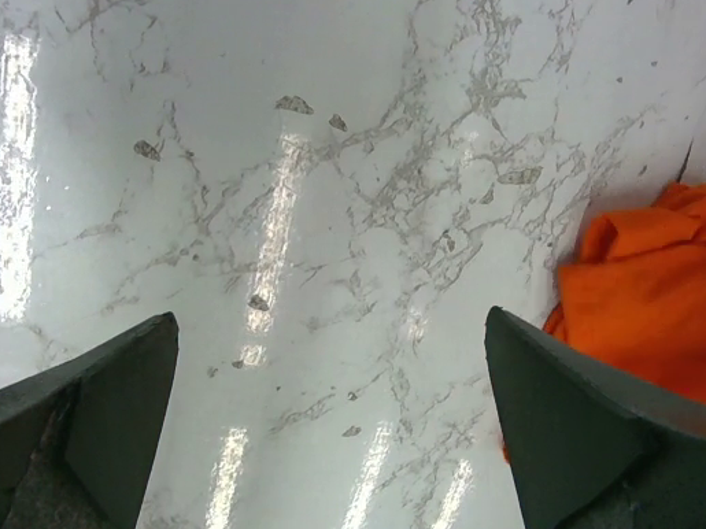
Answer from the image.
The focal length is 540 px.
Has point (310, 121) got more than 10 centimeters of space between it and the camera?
Yes
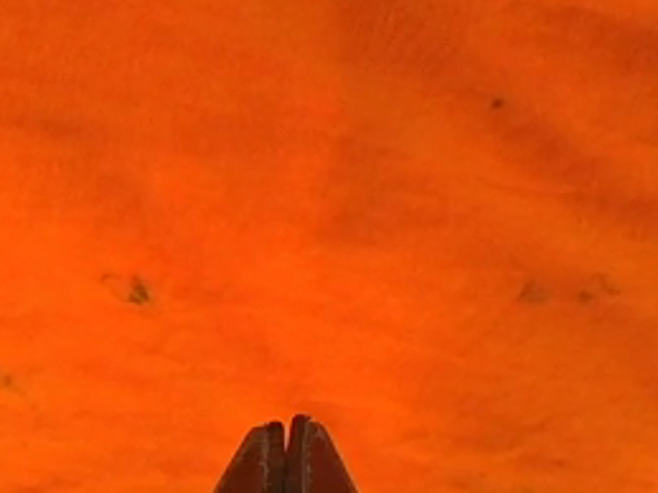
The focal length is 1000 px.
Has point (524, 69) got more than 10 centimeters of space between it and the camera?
Yes
